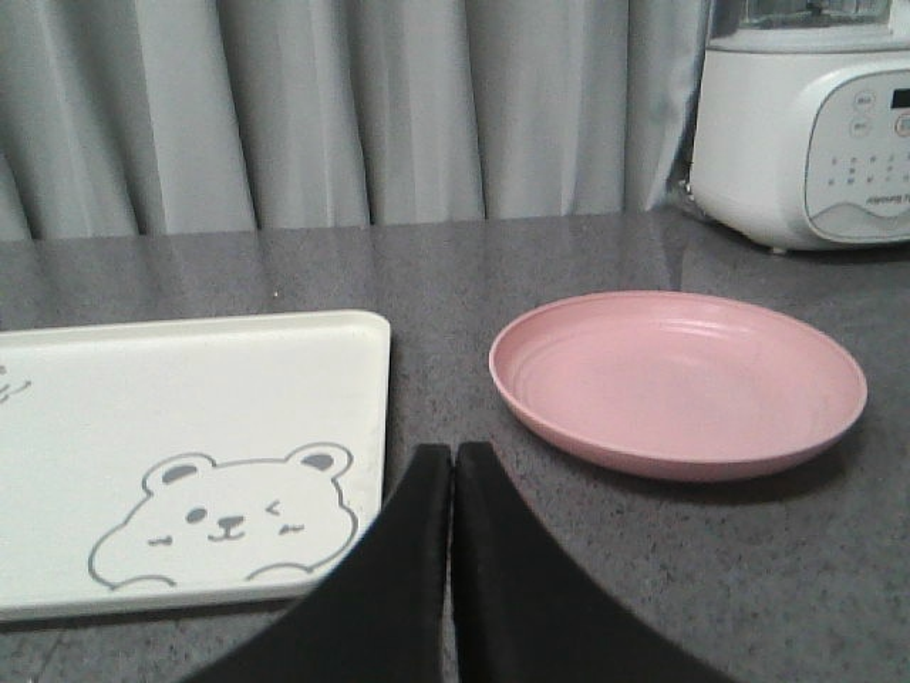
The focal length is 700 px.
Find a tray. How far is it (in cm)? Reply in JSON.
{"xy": [191, 461], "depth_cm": 36.9}
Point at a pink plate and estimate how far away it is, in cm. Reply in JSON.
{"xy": [664, 384], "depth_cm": 41.6}
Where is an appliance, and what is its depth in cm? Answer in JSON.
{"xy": [801, 155], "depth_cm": 56.2}
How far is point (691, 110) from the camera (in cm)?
73.3
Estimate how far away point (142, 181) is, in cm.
77.5
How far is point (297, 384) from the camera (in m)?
0.439
